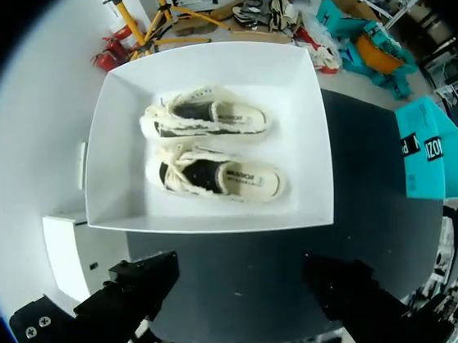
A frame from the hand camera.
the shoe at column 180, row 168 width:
66 mm
